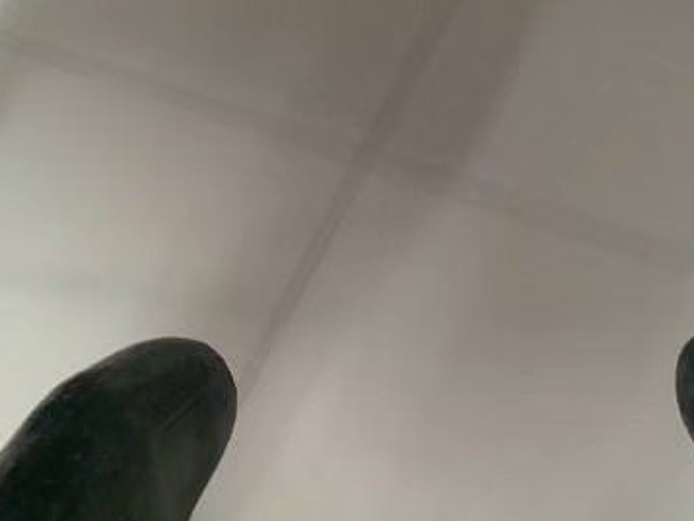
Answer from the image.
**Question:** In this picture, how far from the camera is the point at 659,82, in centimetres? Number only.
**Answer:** 85.9

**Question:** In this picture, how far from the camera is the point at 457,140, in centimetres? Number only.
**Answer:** 85.3

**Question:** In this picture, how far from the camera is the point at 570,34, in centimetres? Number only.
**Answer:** 88.7

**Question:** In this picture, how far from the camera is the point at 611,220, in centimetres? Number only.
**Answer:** 81.2

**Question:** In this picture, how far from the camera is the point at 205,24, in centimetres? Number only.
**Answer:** 93.9

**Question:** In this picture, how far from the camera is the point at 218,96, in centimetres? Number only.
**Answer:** 89.6

